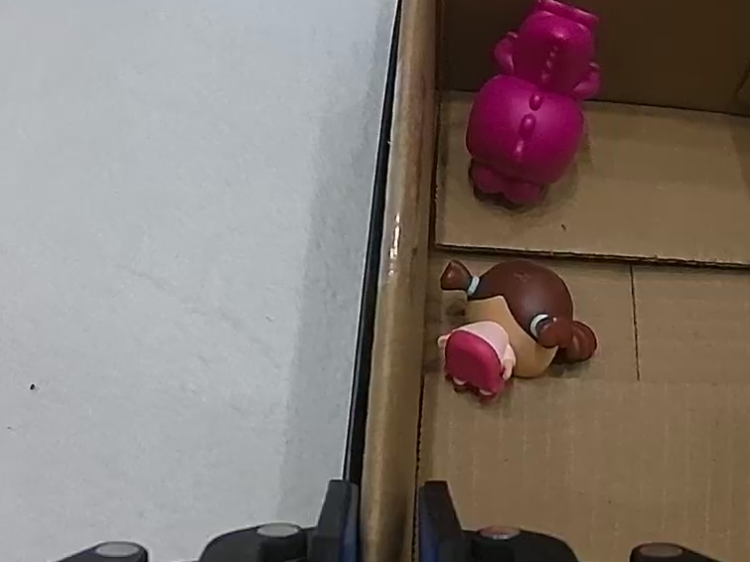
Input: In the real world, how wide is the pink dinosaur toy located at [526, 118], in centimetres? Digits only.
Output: 3.1
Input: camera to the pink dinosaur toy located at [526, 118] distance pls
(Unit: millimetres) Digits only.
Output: 201
